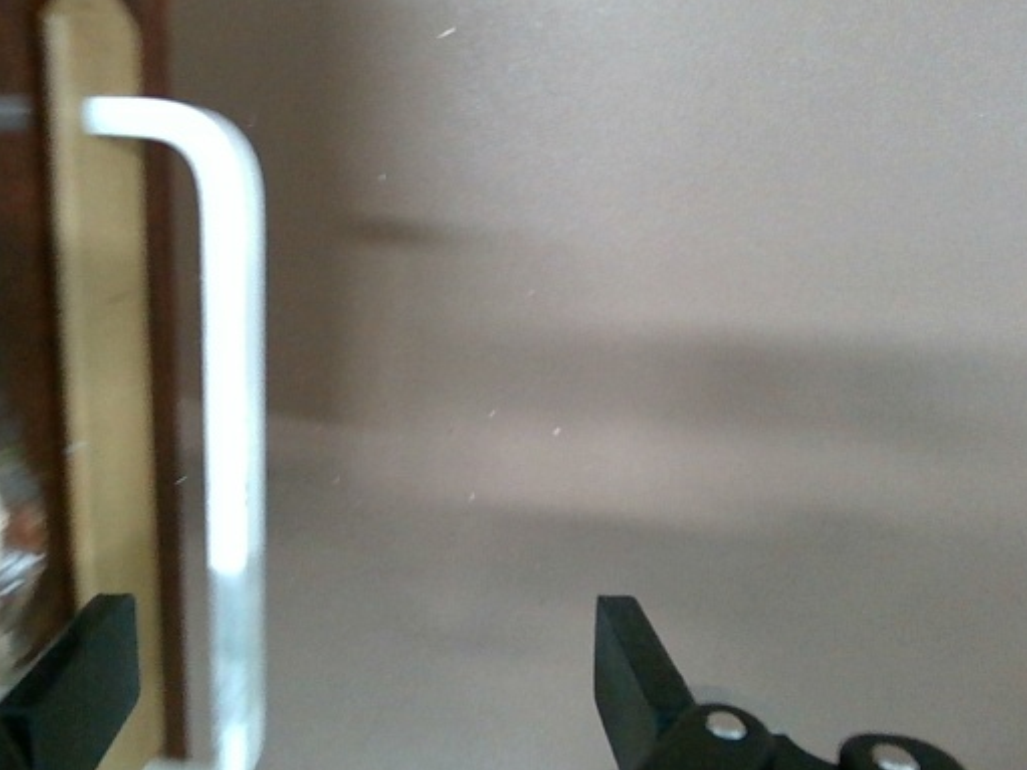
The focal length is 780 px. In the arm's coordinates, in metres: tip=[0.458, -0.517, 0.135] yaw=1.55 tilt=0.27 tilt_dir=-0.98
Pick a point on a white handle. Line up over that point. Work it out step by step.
White handle: at (228, 439)
Going straight down, the gripper lands at: (474, 400)
Gap right in the image: about -0.029 m
Gap up in the image: about 0.039 m, after correcting for the viewing angle (in raw pixels, the point is below the landing spot)
Image right, in the arm's axes = (cos(yaw), sin(yaw)) = (cos(1.55), sin(1.55)) = (0.021, 1.000)
Image up, in the arm's axes = (-sin(yaw), cos(yaw)) = (-1.000, 0.021)
Move = gap right * image right + gap up * image up = -0.029 * (0.021, 1.000) + 0.039 * (-1.000, 0.021) = (-0.040, -0.028) m
Target = tip + move = (0.458, -0.517) + (-0.040, -0.028) = (0.418, -0.545) m
Length of the move = sqrt((-0.040)^2 + (-0.028)^2) = 0.049 m
Lined up already (within 0.02 m)? 0.049 >= 0.02, so no
